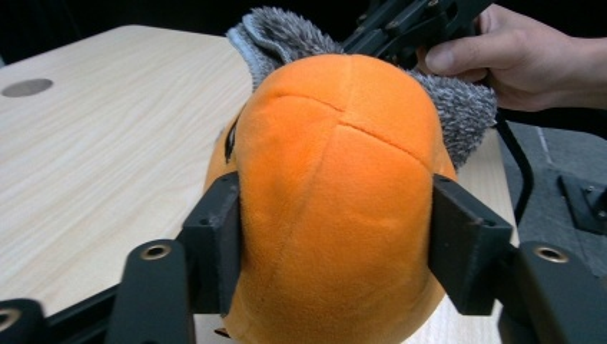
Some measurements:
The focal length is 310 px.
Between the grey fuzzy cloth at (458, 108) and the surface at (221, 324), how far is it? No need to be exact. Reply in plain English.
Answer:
I'd say 166mm.
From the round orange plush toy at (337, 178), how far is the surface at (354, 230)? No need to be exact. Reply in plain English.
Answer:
It comes to 13mm.
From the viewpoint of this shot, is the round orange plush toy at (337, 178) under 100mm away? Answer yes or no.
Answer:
Yes.
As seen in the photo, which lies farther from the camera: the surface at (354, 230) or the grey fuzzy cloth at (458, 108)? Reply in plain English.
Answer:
The grey fuzzy cloth at (458, 108) is further.
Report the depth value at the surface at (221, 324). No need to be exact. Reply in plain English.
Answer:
Approximately 162mm.
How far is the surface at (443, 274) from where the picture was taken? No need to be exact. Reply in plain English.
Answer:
It's roughly 81mm from the lens.
